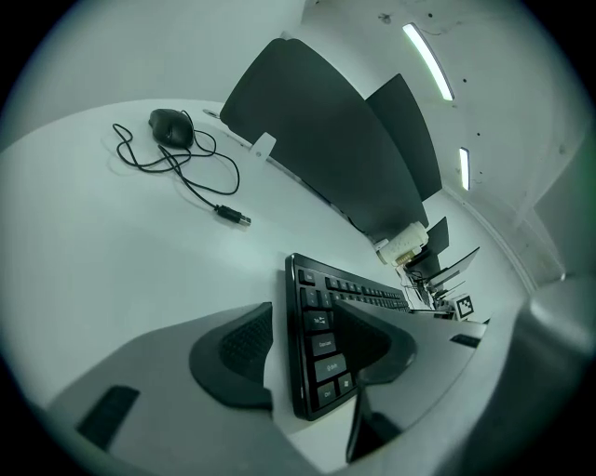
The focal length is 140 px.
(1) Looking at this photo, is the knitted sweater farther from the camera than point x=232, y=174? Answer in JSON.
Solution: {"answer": null}
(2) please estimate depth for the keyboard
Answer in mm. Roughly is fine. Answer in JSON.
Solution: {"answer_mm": 99}
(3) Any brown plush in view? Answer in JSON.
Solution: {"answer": false}
